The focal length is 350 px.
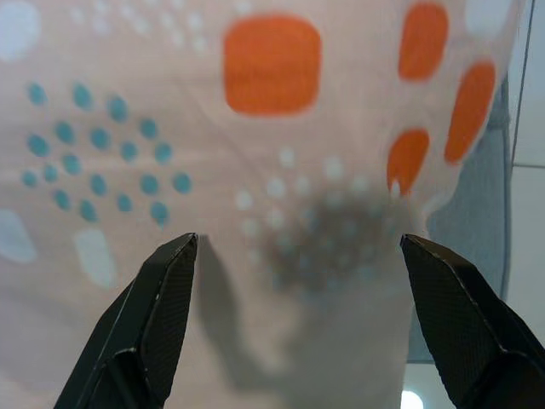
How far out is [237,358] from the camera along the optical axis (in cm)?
14.7

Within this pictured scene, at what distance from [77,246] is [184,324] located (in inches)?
2.57

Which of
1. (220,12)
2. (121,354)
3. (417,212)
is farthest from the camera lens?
(417,212)

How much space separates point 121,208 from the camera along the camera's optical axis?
0.12 m

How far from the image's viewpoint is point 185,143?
0.12 metres

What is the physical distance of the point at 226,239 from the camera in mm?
128

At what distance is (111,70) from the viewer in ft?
0.35

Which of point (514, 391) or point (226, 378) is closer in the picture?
point (514, 391)

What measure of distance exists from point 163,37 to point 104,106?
30mm

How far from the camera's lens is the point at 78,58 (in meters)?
0.11

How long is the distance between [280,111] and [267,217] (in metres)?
0.04

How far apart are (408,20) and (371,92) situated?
26 millimetres

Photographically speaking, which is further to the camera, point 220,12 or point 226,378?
point 226,378

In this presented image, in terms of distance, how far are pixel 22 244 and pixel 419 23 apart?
167 mm

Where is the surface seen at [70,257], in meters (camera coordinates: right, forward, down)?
(-0.080, 0.134, 0.023)

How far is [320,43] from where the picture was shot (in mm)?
109

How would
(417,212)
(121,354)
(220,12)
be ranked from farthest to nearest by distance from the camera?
(417,212) → (220,12) → (121,354)

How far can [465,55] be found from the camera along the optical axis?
129 mm

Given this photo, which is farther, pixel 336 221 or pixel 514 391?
pixel 336 221

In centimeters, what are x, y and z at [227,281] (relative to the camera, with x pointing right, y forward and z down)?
(-1.8, 13.4, 3.2)

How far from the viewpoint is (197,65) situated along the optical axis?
10.8cm

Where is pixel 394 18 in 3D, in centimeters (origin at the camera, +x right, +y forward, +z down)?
(4.0, 11.2, -5.9)

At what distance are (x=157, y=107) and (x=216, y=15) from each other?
0.03 metres
